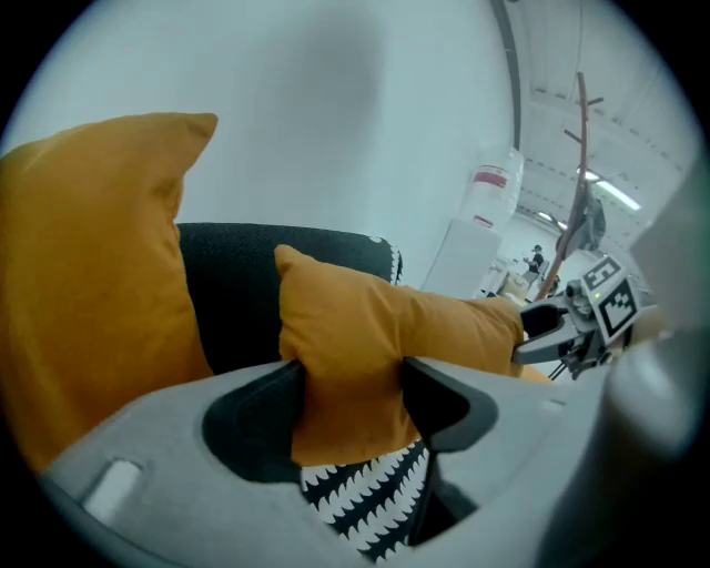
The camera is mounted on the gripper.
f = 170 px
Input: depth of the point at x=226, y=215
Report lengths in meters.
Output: 0.19 meters
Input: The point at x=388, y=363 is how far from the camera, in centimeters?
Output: 9 centimeters
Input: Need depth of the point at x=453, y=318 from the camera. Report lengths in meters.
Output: 0.11 meters
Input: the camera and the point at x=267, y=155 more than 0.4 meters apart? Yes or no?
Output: no
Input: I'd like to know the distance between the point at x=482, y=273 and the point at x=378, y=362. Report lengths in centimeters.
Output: 90 centimeters
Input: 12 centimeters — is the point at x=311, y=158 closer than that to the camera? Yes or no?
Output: no
